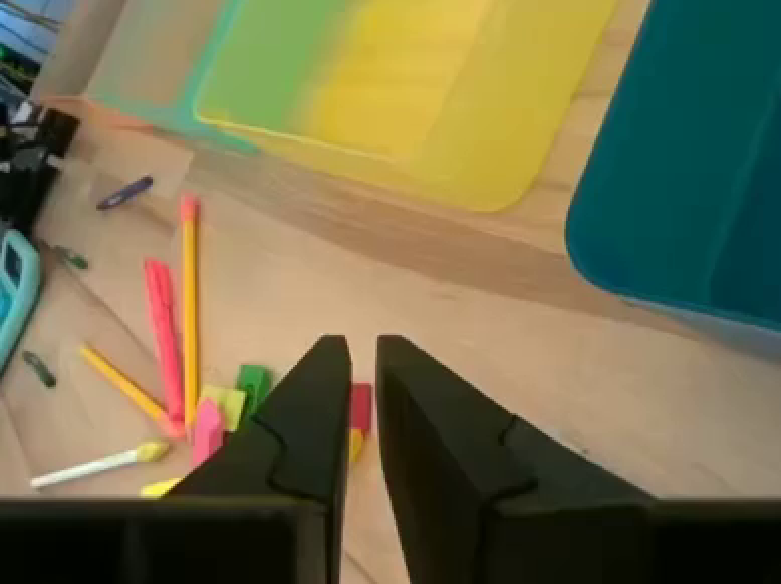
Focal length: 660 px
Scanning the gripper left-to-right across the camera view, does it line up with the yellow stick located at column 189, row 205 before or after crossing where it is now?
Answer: before
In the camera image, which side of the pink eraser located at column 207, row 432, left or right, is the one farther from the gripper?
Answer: left
